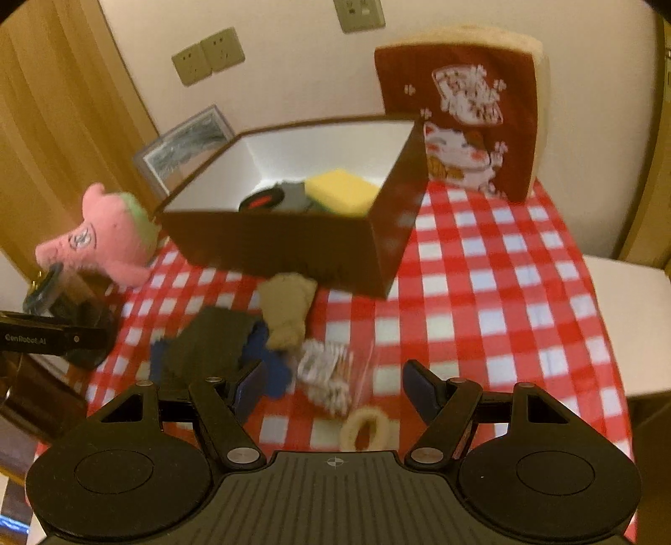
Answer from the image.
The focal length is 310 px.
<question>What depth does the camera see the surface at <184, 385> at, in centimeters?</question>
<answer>32.1 cm</answer>
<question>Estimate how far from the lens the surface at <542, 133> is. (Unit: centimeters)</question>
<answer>32.9 cm</answer>
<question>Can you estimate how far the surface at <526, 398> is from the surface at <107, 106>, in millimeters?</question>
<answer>838 mm</answer>
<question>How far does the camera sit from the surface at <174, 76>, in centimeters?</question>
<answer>54.3 cm</answer>
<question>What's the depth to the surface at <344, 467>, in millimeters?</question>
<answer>54 mm</answer>
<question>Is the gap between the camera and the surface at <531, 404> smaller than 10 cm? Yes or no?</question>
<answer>Yes</answer>
